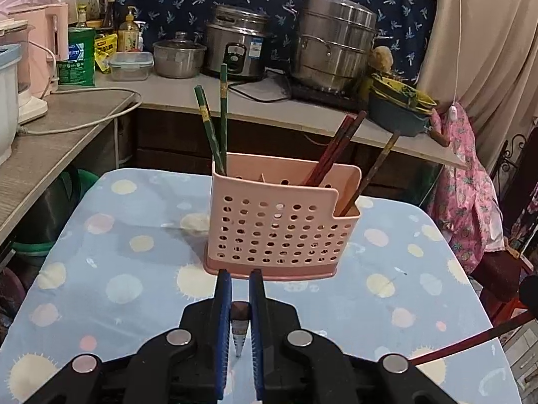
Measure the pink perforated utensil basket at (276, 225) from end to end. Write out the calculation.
Real size ~ 15.9 cm
Endpoints: (278, 280), (289, 159)
Apparent size = sqrt((289 - 278)**2 + (280 - 159)**2) = 121 px
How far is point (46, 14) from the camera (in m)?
0.545
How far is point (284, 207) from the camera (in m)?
0.334
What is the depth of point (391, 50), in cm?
109.7
